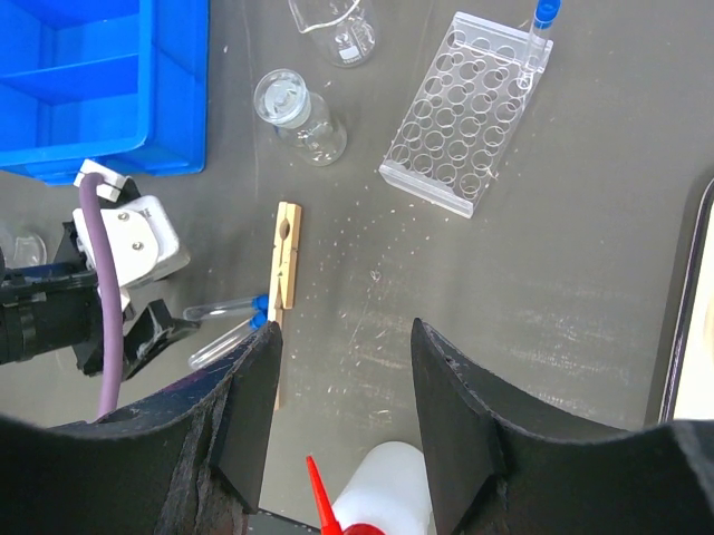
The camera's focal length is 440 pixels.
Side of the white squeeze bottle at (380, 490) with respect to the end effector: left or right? Going by the photo, right.
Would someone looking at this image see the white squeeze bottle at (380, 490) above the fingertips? No.
